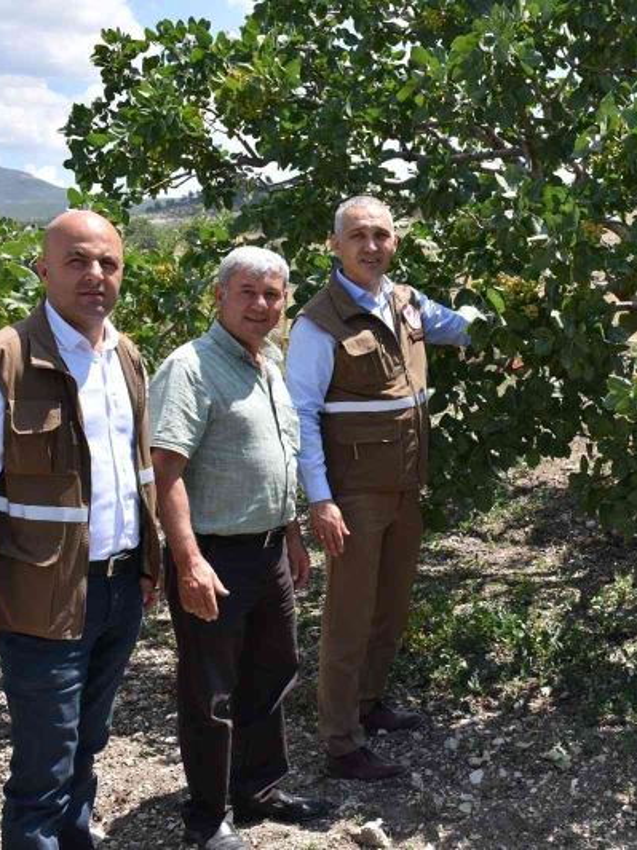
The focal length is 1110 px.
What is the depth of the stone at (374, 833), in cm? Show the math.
Opposite edges: (352, 838), (390, 838)
Physical size ~ 12.0 cm
Size in the image = 390 - 352 = 38 px
Distance from the camera = focal length * physical size / size in the image = 1110 * 12.0 / 38 = 350.5 cm
